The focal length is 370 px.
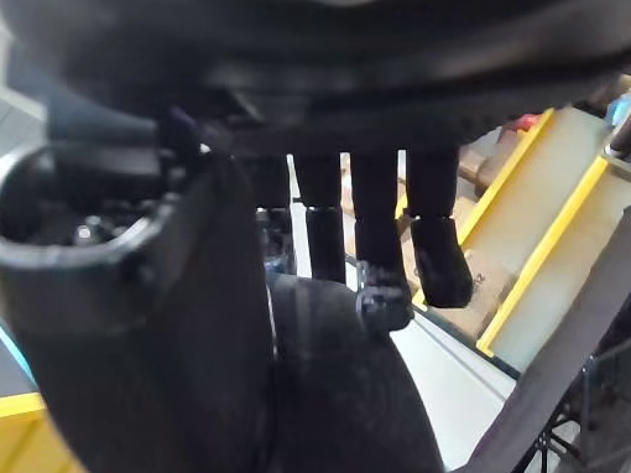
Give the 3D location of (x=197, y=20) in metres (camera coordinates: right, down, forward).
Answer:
(-0.014, -0.026, 0.045)

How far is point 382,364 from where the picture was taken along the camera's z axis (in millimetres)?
91

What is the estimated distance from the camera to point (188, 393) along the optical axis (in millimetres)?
61

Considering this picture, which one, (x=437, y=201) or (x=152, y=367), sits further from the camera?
(x=437, y=201)

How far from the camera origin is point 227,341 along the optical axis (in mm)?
67

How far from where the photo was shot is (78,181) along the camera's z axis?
54 millimetres

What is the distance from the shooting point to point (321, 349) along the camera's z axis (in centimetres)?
9.3

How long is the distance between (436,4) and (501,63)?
0.042ft

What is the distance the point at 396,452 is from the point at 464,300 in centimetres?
7.4

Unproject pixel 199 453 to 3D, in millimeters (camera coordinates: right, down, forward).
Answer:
(-21, 40, 68)

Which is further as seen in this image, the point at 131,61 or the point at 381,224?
the point at 381,224

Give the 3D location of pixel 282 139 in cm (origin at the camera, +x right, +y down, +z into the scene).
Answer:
(-0.5, -1.5, 6.0)

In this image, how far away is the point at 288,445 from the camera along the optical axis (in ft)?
0.269

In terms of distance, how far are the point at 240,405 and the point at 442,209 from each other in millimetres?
91

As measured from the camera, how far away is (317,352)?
3.63 inches

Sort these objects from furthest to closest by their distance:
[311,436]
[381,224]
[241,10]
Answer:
[381,224] → [311,436] → [241,10]

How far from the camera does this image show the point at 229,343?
0.068 m

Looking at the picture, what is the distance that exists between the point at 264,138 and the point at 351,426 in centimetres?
6.5

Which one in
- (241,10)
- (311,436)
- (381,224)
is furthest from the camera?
(381,224)

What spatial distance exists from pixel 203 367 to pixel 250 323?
0.014m

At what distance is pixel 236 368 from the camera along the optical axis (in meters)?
0.070

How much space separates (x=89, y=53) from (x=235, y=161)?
0.028 meters

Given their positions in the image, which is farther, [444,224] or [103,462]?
[444,224]
